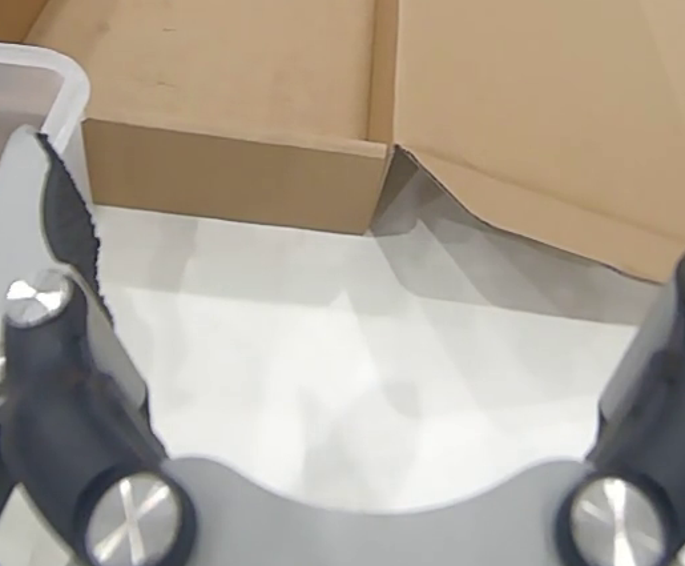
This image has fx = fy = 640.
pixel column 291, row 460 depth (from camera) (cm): 27.7
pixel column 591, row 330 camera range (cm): 31.3
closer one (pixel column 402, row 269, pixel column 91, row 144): pixel column 91, row 144
